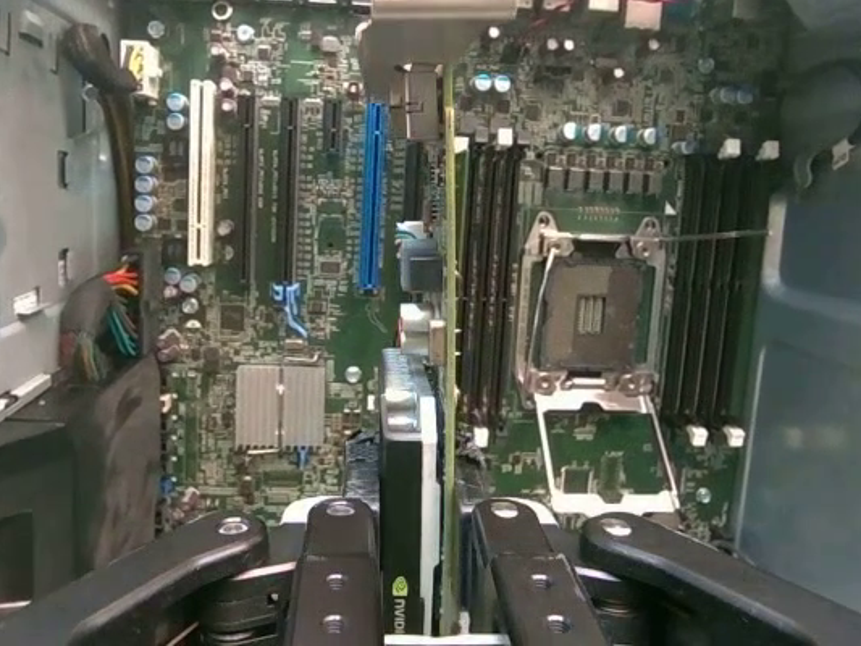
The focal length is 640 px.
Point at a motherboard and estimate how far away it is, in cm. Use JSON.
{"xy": [619, 141], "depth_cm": 31.4}
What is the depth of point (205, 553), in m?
0.091
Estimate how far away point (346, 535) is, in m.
0.098
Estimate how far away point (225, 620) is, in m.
0.092
